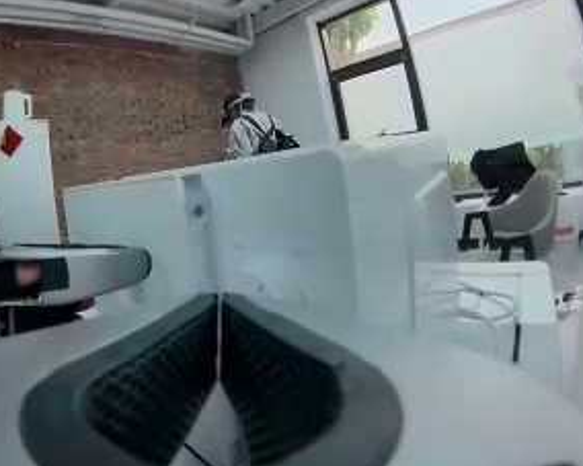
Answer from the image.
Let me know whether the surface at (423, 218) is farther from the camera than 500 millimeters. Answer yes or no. No.
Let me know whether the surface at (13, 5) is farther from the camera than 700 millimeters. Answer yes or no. Yes.
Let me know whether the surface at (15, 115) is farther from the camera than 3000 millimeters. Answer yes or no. No.
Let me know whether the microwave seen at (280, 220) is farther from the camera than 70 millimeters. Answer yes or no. Yes.
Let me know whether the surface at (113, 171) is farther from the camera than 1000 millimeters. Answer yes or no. Yes.
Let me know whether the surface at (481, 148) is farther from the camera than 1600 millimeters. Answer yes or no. Yes.
